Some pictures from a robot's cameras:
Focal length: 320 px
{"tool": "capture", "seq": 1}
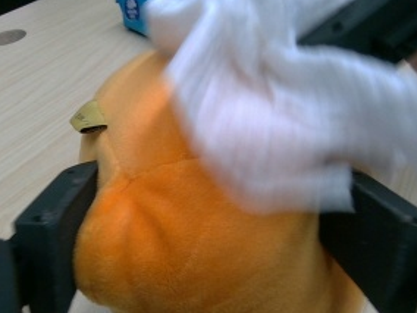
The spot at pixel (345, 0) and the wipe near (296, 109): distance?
approx. 29 mm
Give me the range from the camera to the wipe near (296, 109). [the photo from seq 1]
approx. 79 mm
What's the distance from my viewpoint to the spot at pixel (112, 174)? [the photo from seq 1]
approx. 77 mm
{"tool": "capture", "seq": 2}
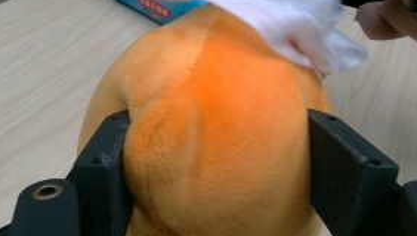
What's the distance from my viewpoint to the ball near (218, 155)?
approx. 80 mm
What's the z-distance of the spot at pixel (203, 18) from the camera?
approx. 97 mm
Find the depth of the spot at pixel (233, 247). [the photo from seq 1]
approx. 68 mm
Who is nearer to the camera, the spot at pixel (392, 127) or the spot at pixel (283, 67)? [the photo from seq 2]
the spot at pixel (283, 67)
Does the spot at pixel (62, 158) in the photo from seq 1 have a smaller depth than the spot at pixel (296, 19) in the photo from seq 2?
no
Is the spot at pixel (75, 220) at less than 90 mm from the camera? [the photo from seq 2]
yes
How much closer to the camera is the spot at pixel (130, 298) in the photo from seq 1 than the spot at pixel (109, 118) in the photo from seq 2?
22 mm
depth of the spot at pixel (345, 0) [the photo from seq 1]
approx. 80 mm
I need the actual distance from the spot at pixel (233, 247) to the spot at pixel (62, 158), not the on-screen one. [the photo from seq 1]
approx. 199 mm
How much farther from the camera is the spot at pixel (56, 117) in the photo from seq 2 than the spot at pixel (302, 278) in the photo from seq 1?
172 mm
